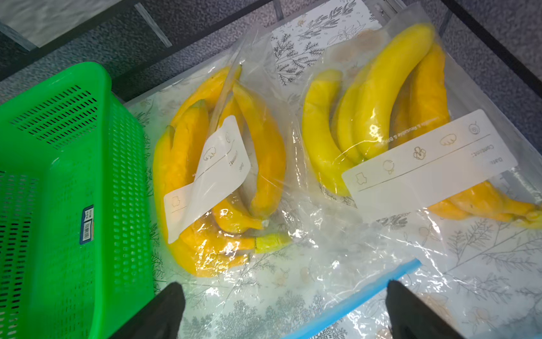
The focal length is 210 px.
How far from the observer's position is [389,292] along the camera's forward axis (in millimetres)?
90

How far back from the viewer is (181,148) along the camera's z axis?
267 mm

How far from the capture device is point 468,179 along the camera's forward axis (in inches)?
6.71

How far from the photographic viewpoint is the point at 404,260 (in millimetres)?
216

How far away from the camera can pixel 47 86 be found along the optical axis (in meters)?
0.339

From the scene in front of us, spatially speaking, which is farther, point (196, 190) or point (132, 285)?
point (132, 285)

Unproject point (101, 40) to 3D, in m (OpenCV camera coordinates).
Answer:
(-0.279, -0.198, 0.369)

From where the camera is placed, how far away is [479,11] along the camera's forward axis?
0.862 feet

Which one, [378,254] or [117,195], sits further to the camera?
[117,195]

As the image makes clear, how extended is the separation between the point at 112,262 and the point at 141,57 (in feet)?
1.119

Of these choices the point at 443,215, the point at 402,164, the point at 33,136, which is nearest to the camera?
the point at 402,164

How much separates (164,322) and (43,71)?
49.9 centimetres

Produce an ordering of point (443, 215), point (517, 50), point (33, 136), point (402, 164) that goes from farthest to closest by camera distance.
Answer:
point (33, 136), point (517, 50), point (443, 215), point (402, 164)

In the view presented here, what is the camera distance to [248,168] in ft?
0.641

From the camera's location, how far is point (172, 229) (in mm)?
234

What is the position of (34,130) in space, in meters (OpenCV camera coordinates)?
(-0.394, -0.061, 0.379)

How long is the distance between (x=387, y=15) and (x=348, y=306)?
39.5 centimetres

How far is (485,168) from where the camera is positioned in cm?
17.1

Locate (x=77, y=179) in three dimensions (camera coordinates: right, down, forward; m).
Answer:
(-0.334, 0.016, 0.388)

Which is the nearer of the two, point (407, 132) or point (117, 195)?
point (407, 132)

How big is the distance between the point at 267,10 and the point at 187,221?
1.257 feet

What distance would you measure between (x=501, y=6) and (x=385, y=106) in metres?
0.208

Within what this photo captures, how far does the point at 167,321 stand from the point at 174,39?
440mm
